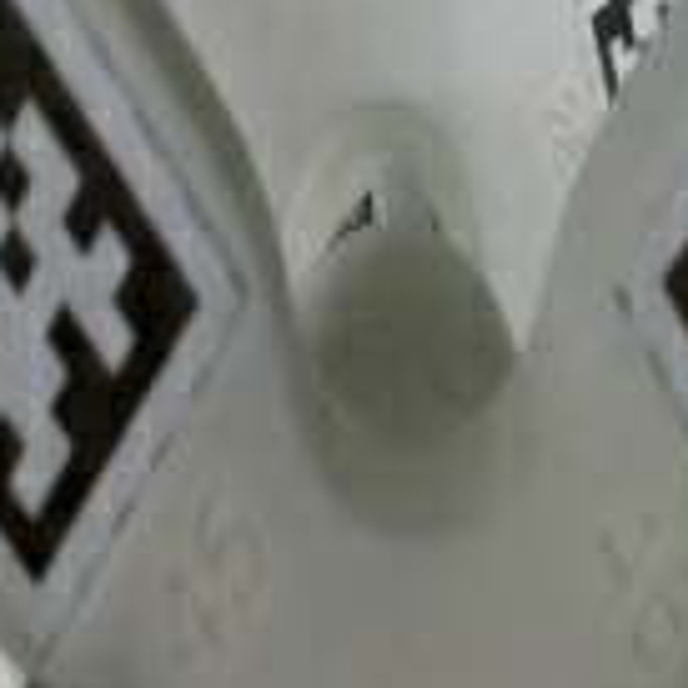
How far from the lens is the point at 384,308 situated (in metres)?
0.098

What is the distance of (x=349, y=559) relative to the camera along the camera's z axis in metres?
0.067

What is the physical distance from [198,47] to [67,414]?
10.9cm

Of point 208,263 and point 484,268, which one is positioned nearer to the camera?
point 208,263

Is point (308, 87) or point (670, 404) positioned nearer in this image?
point (670, 404)

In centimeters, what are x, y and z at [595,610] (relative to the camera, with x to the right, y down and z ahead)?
(2.1, 1.3, 6.8)

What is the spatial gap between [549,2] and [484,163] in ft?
0.074

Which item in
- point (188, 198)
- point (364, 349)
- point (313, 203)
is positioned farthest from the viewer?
point (313, 203)

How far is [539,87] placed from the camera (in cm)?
16.5

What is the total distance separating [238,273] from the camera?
0.061 metres

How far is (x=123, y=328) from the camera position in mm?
60

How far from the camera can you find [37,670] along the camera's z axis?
67mm

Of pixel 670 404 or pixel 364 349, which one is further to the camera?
pixel 364 349

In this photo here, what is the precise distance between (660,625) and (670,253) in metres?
0.020

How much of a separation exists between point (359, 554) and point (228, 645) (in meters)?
0.012

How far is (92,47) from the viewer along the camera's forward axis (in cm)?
5.6

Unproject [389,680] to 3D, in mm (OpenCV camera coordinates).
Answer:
(4, 16, 69)

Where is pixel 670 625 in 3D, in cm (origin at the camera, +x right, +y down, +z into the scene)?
(2.8, 1.4, 6.8)

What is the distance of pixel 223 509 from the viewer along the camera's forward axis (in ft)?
0.213

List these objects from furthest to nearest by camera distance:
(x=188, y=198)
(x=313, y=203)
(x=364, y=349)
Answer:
(x=313, y=203) > (x=364, y=349) > (x=188, y=198)

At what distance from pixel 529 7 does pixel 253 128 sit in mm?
59

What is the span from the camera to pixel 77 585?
0.065 m
